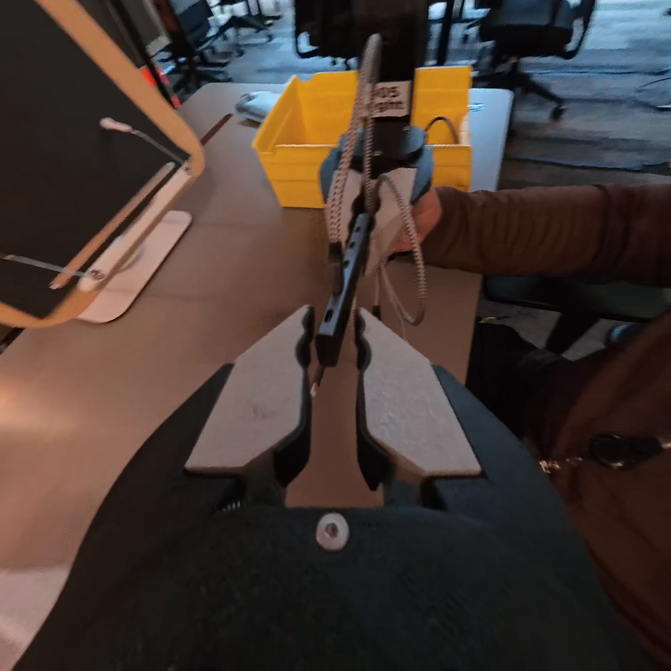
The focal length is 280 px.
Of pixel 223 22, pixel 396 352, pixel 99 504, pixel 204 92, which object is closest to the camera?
pixel 396 352

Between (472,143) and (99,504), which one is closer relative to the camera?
(99,504)

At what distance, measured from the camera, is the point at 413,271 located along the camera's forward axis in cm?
37.7

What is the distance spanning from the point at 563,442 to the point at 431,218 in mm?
279

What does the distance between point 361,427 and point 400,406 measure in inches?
0.53

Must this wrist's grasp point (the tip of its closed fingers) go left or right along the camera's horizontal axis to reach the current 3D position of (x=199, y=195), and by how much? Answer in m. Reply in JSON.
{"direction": "left", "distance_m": 0.248}

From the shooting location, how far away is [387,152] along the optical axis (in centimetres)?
22.7

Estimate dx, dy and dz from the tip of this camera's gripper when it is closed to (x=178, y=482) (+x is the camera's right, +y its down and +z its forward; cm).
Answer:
(-3.4, 4.7, -9.1)

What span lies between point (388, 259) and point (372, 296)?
0.06 meters

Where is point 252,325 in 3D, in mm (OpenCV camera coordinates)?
(-106, -13, 361)

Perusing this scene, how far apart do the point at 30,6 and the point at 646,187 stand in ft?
2.25

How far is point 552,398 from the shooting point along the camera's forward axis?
0.35 metres

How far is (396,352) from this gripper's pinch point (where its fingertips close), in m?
0.06

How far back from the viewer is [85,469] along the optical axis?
0.29 metres

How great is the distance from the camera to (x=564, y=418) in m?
0.32

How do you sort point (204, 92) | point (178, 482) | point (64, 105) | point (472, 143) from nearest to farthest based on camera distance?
1. point (178, 482)
2. point (64, 105)
3. point (472, 143)
4. point (204, 92)

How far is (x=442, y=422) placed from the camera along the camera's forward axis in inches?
2.94

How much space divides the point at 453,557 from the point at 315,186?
45.4cm

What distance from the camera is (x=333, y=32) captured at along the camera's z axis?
1583 millimetres

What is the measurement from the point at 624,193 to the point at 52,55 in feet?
2.11

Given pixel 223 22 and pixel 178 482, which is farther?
pixel 223 22

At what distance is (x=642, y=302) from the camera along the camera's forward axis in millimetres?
394

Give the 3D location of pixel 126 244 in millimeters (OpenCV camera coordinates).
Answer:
(-239, -104, 323)

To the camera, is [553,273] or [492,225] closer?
[492,225]

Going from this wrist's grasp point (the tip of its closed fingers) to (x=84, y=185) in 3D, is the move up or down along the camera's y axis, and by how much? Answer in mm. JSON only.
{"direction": "up", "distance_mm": 151}

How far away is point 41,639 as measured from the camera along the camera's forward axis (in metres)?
0.04

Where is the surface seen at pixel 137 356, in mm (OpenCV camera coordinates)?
(-251, 26, 357)
